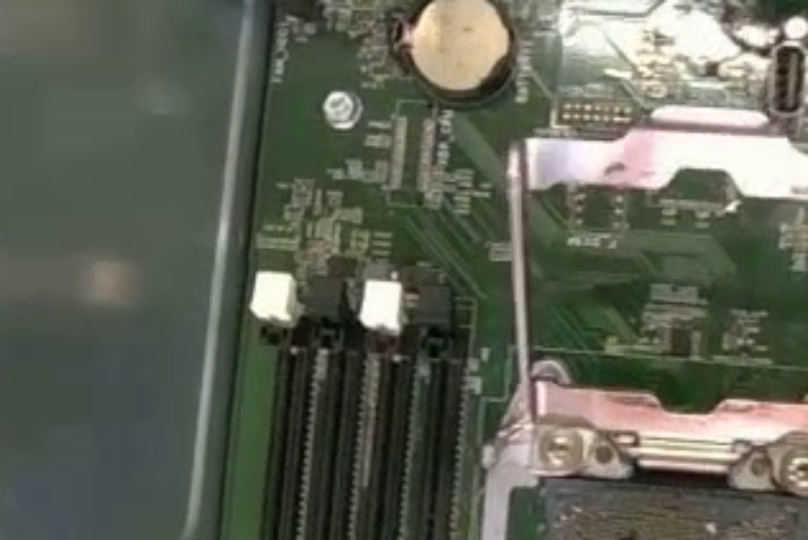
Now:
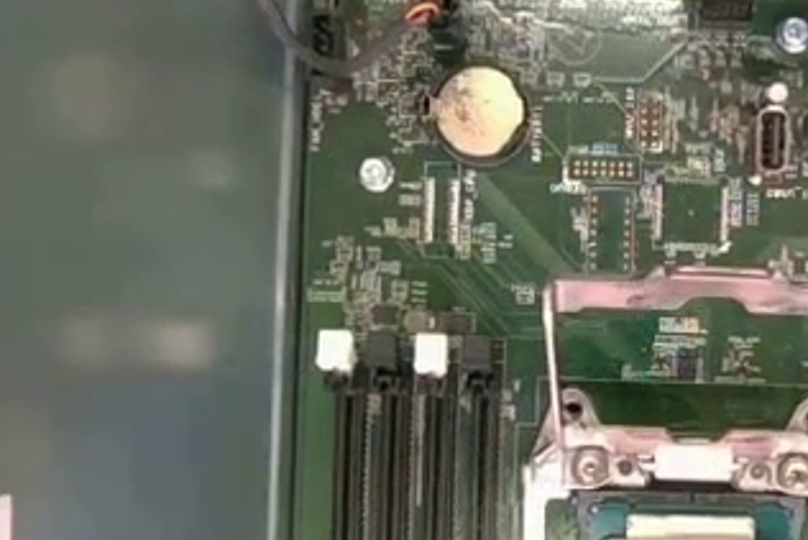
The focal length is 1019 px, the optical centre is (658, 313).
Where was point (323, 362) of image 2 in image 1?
[259, 308]
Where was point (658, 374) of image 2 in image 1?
[647, 348]
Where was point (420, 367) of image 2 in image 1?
[369, 319]
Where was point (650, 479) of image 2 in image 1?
[632, 469]
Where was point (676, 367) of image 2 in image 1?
[668, 340]
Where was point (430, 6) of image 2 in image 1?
out of view
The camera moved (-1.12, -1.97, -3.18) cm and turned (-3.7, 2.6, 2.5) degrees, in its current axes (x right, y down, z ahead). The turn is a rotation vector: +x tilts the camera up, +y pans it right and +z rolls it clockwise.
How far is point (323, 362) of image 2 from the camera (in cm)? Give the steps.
Match in image 1: (259, 308)
Lens distortion: small
Without the rotation = (259, 308) rotated by (3.7, -2.6, -2.5) degrees = (203, 260)
Disparity in x = 203 - 323 = -120 px
Pixels from centre = 203 - 658 = -455 px
Depth = (focal length · move right - pixels from centre · move ahead) / disparity = (1019 · (-1.12) - (-455) · (-3.18)) / (-120) = (-1141.28 - 1446.9) / (-120) = -2588.18 / (-120) = 21.6 cm
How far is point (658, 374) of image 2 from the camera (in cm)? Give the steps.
Match in image 1: (647, 348)
Lens distortion: small
Without the rotation = (647, 348) rotated by (3.7, -2.6, -2.5) degrees = (601, 284)
Disparity in y = 284 - 374 = -90 px
Pixels from centre = 284 - 313 = -29 px
Depth = (focal length · move down - pixels from centre · move ahead) / disparity = (1019 · (-1.97) - (-29) · (-3.18)) / (-90) = (-2007.43 - 92.22) / (-90) = -2099.65 / (-90) = 23.3 cm
